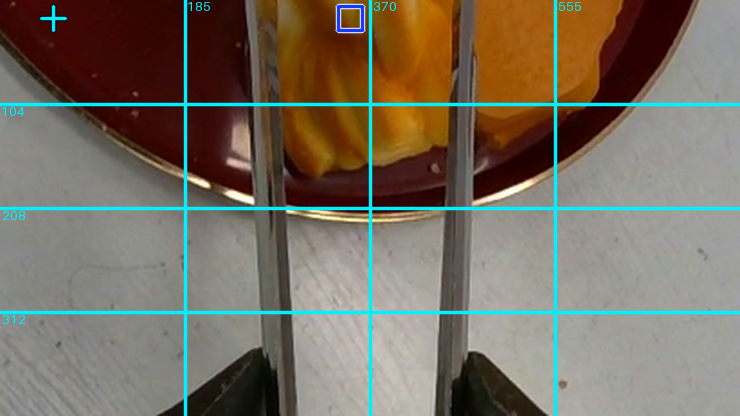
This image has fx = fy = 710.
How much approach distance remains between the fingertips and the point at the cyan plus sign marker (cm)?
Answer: 13.8
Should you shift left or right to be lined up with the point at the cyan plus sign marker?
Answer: left
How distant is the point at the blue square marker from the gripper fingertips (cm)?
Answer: 12.5
